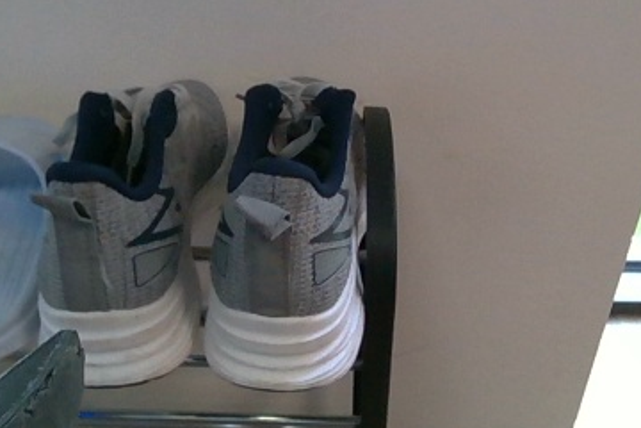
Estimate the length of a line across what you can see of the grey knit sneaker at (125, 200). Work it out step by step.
Real size ≈ 17.5 cm
Endpoints: (97, 383), (143, 89)
Size in the image = sqrt((143 - 97)^2 + (383 - 89)^2) = 298 px
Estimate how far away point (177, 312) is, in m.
0.396
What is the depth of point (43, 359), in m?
0.090
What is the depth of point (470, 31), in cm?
52.4
